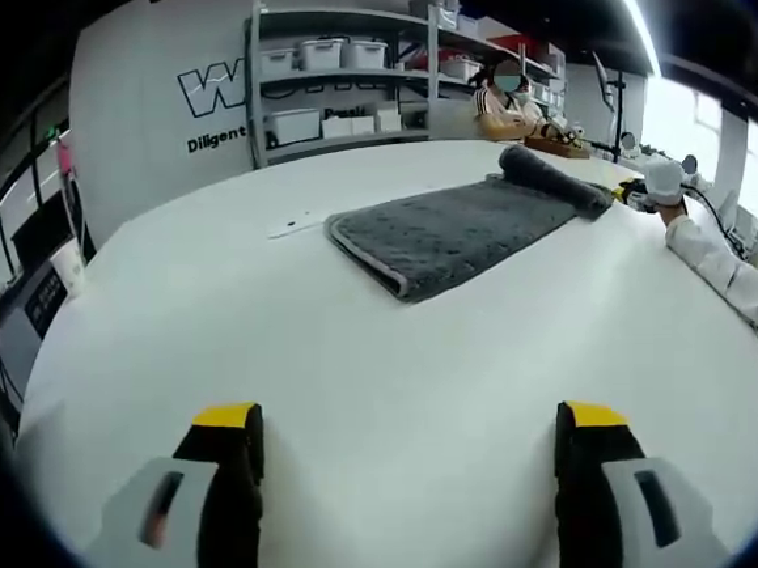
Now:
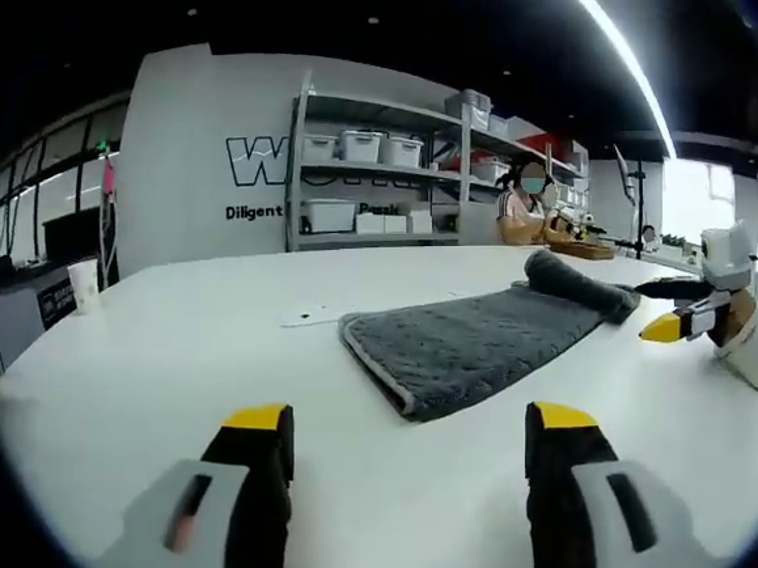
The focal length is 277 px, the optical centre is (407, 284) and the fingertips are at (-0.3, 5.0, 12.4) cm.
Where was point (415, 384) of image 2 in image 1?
[406, 268]
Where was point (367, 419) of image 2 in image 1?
[363, 305]
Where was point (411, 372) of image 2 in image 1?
[400, 258]
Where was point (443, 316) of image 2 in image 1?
[422, 207]
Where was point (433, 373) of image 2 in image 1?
[420, 258]
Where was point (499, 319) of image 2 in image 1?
[476, 208]
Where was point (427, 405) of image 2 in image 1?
[419, 285]
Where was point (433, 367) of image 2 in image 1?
[420, 252]
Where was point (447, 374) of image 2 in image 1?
[433, 258]
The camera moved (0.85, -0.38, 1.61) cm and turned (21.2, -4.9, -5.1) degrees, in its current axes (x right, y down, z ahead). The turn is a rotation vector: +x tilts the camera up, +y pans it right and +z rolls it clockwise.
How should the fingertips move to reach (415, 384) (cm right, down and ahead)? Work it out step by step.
Match in image 1: (406, 268)
Lens distortion: small
With the camera's turn undone = (406, 268) rotated by (-21.2, 4.9, 5.1) degrees = (427, 375)
Parallax in x = 427 - 415 = 12 px
Pixels from centre = 427 - 407 = 20 px
Depth = (focal length * move right - pixels from centre * move ahead) / parallax = (277 * 0.85 - 20 * 1.61) / 12 = (235.45 - 32.2) / 12 = 203.25 / 12 = 16.9 cm
Right of the camera: about 0.5 cm
Down from the camera: about 6.4 cm
Offset = (right, down, depth) - fingertips = (0.5, 6.4, 16.9) - (-0.3, 5.0, 12.4) = (0.8, 1.4, 4.5) cm
If I closed now, would that point be between the fingertips? no
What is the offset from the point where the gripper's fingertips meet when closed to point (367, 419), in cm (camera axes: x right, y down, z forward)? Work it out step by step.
Match in image 1: (363, 305)
Lens distortion: too large to triangulate
Depth: about 15.9 cm
Right of the camera: about -2.5 cm
Down from the camera: about 8.5 cm
Offset = (right, down, depth) - fingertips = (-2.5, 8.5, 15.9) - (-0.3, 5.0, 12.4) = (-2.2, 3.5, 3.5) cm
If I closed now, would that point be between the fingertips? no
